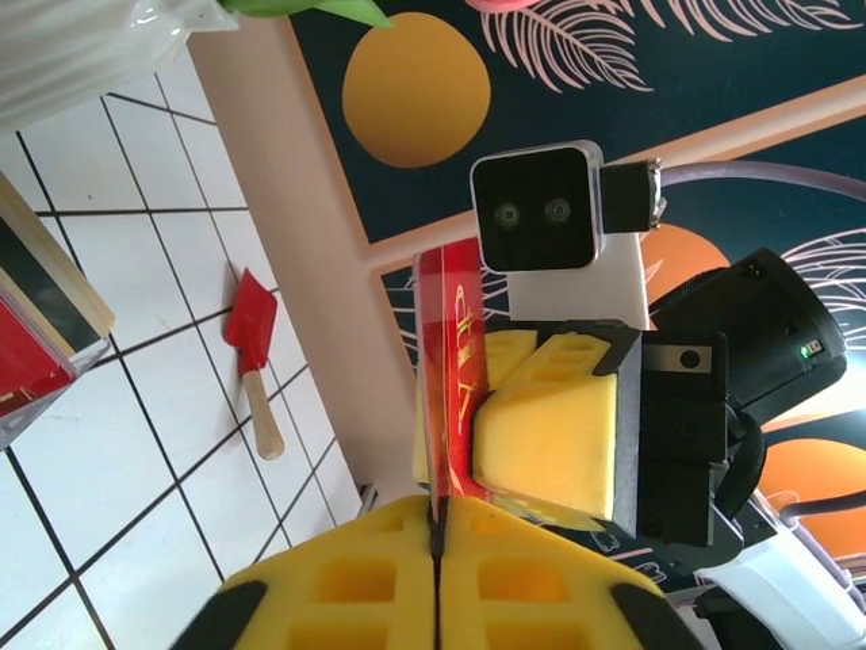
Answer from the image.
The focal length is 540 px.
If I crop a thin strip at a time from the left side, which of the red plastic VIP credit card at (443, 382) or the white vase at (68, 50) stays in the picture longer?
The red plastic VIP credit card
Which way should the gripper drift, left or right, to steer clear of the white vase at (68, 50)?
Right
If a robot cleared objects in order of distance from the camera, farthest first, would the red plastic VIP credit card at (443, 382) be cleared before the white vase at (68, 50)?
No
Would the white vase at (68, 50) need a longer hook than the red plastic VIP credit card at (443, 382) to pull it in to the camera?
Yes
